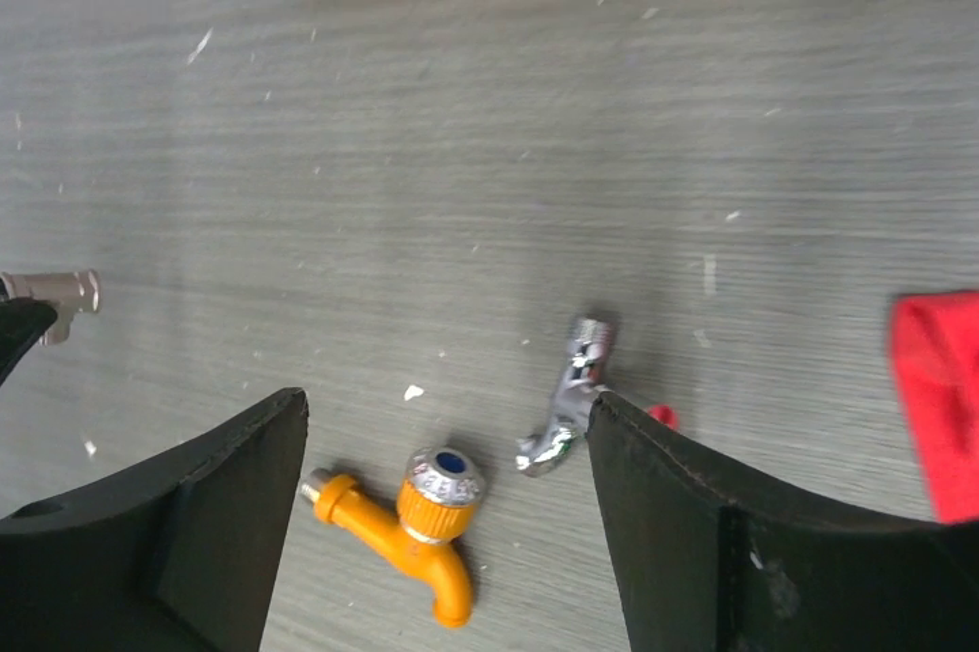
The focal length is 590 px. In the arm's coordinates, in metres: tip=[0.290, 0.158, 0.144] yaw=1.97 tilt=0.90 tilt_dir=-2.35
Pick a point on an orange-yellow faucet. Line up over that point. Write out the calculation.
Orange-yellow faucet: pixel (408, 537)
Spot straight below the gripper: (563, 359)
Gap right in the picture ≈ -0.074 m
Gap up in the picture ≈ -0.091 m
Picture right, in the arm's axes = (cos(yaw), sin(yaw)) = (cos(1.97), sin(1.97)) = (-0.389, 0.921)
Picture up, in the arm's axes = (-sin(yaw), cos(yaw)) = (-0.921, -0.389)
Move = gap right * picture right + gap up * picture up = -0.074 * (-0.389, 0.921) + (-0.091) * (-0.921, -0.389) = (0.113, -0.033) m
New position = tip + move = (0.290, 0.158) + (0.113, -0.033) = (0.403, 0.125) m
Length of the move = sqrt(0.113^2 + (-0.033)^2) = 0.118 m
Lined up before the move (within 0.02 m)? 0.118 >= 0.02, so no
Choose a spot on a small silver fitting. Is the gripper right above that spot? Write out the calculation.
Small silver fitting: pixel (67, 291)
Spot straight below the gripper: (563, 359)
Gap right in the picture ≈ -0.264 m
Gap up in the picture ≈ 0.029 m
Picture right, in the arm's axes = (cos(yaw), sin(yaw)) = (cos(1.97), sin(1.97)) = (-0.389, 0.921)
Picture up, in the arm's axes = (-sin(yaw), cos(yaw)) = (-0.921, -0.389)
Move = gap right * picture right + gap up * picture up = -0.264 * (-0.389, 0.921) + 0.029 * (-0.921, -0.389) = (0.076, -0.254) m
New position = tip + move = (0.290, 0.158) + (0.076, -0.254) = (0.366, -0.096) m
Length of the move = sqrt(0.076^2 + (-0.254)^2) = 0.265 m
Lined up (within 0.02 m)? 0.265 >= 0.02, so no
